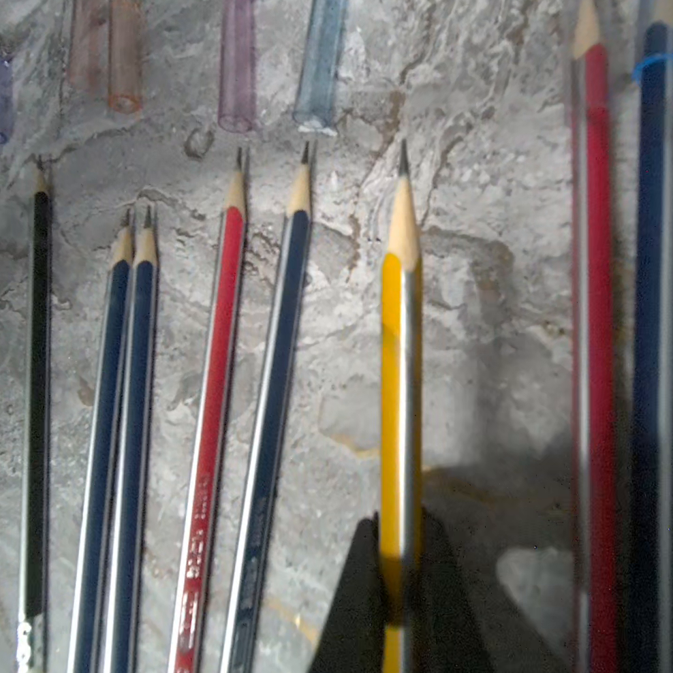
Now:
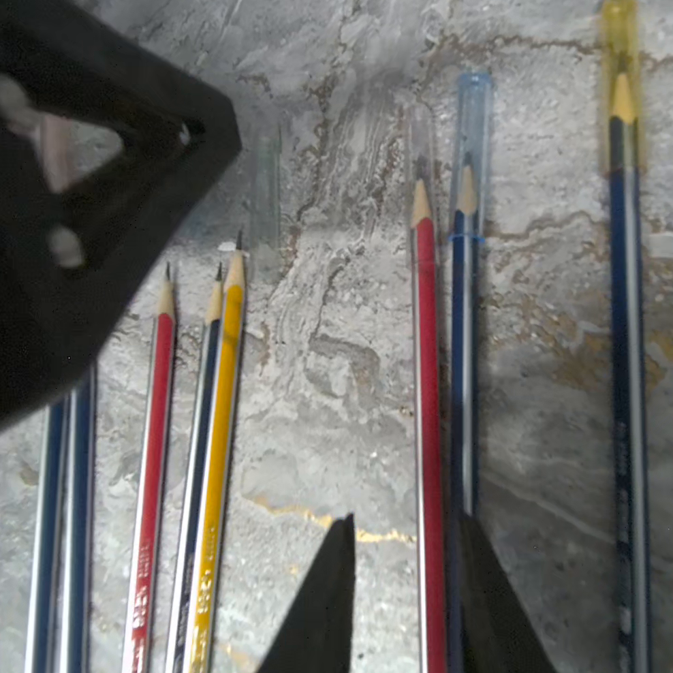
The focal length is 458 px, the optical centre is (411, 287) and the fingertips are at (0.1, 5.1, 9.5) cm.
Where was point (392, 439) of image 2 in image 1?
[531, 366]
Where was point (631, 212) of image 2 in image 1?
out of view
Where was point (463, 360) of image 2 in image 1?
[662, 246]
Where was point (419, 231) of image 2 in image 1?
[588, 63]
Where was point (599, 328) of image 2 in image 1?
out of view
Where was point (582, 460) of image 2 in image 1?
out of view
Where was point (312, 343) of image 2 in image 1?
[417, 239]
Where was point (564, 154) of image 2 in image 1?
out of view
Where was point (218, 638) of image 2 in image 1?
[285, 605]
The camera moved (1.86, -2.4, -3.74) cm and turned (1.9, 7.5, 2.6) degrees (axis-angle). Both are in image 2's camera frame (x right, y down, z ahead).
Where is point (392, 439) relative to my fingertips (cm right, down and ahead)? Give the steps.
In image 1: (531, 366)
Lens distortion: small
Without the rotation = (531, 366) rotated by (-1.9, -7.5, -2.6) degrees = (473, 375)
Disparity in x = 473 - 392 = 81 px
Pixels from centre = 473 - 411 = 62 px
Depth = (focal length × move right - pixels from centre × move ahead) / disparity = (458 × 1.86 - 62 × (-3.74)) / 81 = (851.88 - (-231.88)) / 81 = 1083.76 / 81 = 13.4 cm
Right of the camera ≈ -0.5 cm
Down from the camera ≈ 4.1 cm
From the fingertips = (right, down, depth) - fingertips = (-0.5, 4.1, 13.4) - (0.1, 5.1, 9.5) = (-0.6, -1.0, 3.9) cm
Between the fingers? no
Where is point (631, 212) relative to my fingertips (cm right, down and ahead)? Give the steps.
In image 1: out of view, so can't triangulate
Depth ≈ 11.3 cm
Right of the camera ≈ 5.5 cm
Down from the camera ≈ -1.7 cm
From the fingertips = (right, down, depth) - fingertips = (5.5, -1.7, 11.3) - (0.1, 5.1, 9.5) = (5.4, -6.8, 1.8) cm
Between the fingers? no
